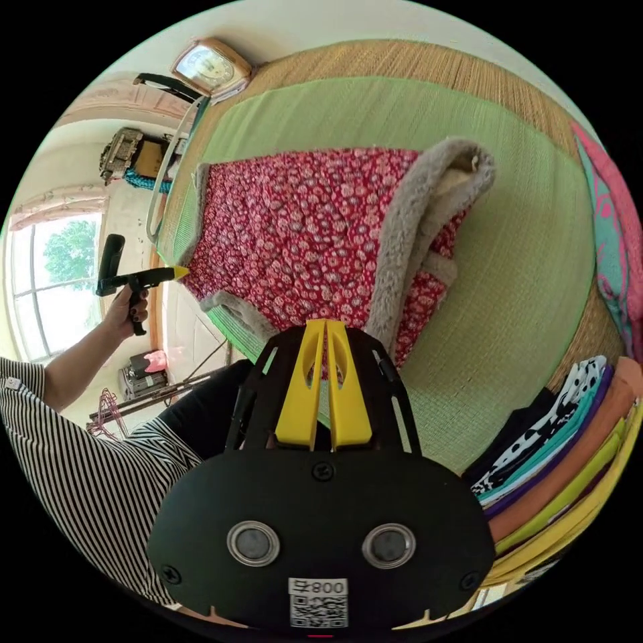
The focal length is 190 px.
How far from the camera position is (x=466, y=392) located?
0.643 feet

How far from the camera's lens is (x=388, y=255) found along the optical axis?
0.551ft

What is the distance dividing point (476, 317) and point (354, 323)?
14.9 centimetres

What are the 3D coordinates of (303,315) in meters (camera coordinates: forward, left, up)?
(0.247, 0.027, 0.015)

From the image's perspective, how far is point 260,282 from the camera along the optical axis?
277 millimetres

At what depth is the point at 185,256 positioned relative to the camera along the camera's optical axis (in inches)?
14.33

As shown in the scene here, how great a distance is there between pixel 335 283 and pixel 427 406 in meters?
0.207

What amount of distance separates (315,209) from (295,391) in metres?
0.213

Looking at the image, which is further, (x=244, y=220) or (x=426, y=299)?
(x=244, y=220)

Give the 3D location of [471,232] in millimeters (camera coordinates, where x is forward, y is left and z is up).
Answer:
(162, -171, 111)

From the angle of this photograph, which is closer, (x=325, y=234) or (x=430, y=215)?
(x=430, y=215)

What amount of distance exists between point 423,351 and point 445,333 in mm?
36

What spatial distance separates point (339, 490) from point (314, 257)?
22.3cm

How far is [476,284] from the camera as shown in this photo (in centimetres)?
17.3

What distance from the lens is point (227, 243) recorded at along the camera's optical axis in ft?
0.973

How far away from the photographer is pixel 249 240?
266mm

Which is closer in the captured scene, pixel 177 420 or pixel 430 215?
pixel 430 215

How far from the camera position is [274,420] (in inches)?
2.52

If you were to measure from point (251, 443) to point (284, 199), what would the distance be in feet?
0.874

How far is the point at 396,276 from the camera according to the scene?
0.172 metres

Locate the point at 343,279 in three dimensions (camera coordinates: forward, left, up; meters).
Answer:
(0.211, -0.023, 0.055)
